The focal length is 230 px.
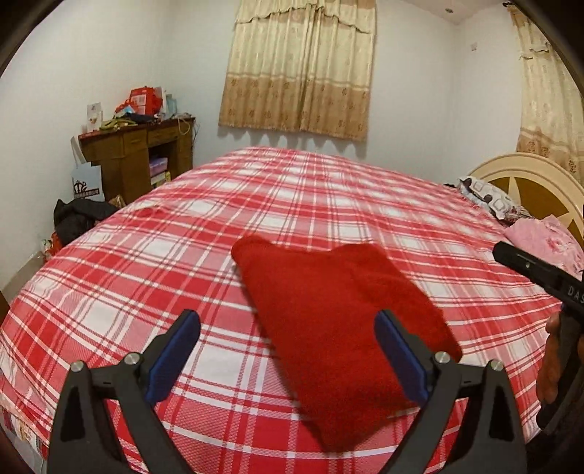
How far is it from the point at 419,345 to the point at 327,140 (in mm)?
2308

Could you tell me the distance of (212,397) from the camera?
0.544 ft

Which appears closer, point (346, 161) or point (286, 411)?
point (286, 411)

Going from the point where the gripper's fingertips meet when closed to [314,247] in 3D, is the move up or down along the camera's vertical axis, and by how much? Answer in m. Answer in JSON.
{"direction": "up", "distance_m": 0.037}

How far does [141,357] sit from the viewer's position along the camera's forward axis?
6.3cm

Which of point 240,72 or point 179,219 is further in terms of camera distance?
point 240,72

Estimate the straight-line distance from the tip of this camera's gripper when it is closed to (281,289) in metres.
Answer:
0.11

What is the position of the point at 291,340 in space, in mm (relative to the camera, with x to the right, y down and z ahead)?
(6, 87, 201)

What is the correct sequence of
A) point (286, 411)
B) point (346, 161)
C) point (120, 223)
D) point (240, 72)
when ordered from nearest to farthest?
point (286, 411), point (120, 223), point (346, 161), point (240, 72)

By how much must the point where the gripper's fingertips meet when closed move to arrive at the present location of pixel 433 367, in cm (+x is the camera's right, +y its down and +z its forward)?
(5.5, 0.9, -7.0)

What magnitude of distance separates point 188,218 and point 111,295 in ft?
0.78

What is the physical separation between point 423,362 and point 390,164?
244.4 centimetres

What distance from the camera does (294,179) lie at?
757mm

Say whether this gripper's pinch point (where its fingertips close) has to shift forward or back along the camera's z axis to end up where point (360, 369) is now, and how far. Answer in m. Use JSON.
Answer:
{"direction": "forward", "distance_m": 0.034}

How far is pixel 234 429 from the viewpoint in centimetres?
14.4

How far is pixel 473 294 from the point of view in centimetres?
32.1

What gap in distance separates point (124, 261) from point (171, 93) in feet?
8.66

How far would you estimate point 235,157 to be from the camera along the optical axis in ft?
3.24

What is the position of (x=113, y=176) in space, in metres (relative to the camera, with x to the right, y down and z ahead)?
(-1.300, -0.551, 1.255)

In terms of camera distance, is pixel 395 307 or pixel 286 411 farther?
pixel 395 307

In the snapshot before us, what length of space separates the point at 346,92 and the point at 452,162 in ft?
4.24

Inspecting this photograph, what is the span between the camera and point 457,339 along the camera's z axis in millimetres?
235

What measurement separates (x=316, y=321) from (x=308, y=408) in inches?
3.42

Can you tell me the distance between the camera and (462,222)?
0.67m

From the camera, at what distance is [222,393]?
0.17 m

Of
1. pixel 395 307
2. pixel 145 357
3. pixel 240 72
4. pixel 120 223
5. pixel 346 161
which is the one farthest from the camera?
pixel 240 72

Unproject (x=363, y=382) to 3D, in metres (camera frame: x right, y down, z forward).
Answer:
(0.065, 0.111, 0.154)
